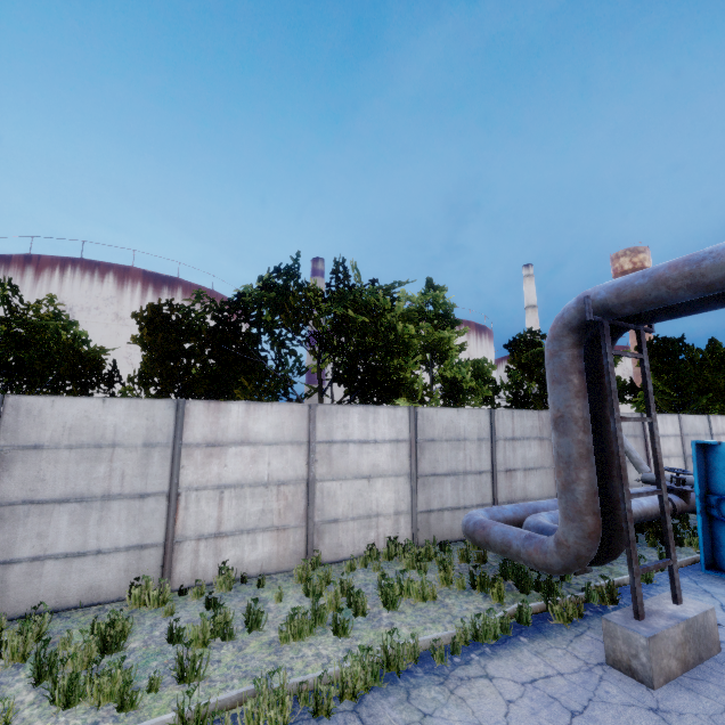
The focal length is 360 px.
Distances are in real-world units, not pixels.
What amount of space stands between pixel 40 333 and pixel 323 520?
1137 centimetres

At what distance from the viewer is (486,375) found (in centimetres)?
1837

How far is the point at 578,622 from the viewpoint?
5.99 m

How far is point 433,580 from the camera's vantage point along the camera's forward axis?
765 cm

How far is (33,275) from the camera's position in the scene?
2299 inches

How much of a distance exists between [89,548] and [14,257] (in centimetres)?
7585

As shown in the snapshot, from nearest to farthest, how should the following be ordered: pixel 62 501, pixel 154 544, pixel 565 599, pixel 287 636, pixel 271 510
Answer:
pixel 287 636
pixel 565 599
pixel 62 501
pixel 154 544
pixel 271 510

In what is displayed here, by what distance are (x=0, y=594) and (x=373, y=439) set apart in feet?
24.4

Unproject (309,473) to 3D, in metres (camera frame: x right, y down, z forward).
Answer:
(-1.25, 2.64, 8.64)

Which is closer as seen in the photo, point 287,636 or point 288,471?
point 287,636

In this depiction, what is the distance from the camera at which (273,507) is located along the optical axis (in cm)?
819

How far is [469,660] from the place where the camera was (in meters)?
5.02

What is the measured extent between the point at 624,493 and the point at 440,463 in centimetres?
543

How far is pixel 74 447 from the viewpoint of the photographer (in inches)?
268

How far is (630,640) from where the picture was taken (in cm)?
469

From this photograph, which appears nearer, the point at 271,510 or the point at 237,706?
the point at 237,706

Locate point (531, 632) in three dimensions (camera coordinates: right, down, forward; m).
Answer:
(2.66, 4.24, 5.72)

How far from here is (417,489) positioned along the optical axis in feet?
32.4

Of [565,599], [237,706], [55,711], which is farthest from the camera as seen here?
[565,599]

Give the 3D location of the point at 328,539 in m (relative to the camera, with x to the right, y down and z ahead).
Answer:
(-0.79, 4.21, 8.64)

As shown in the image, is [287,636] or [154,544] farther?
[154,544]

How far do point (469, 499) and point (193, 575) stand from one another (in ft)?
23.9

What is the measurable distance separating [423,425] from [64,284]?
71.3 m
